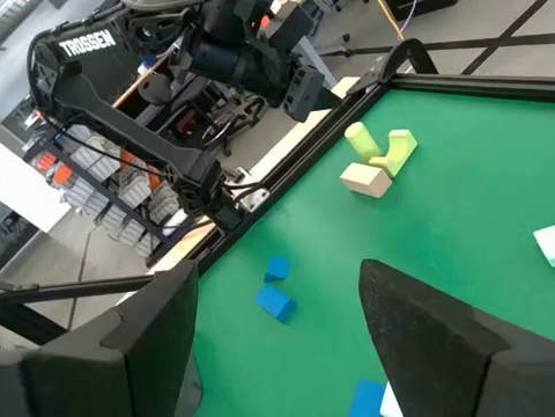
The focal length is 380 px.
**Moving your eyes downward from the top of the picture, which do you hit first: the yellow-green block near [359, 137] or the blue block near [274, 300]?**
the yellow-green block

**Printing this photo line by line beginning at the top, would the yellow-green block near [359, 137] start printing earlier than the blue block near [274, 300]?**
yes

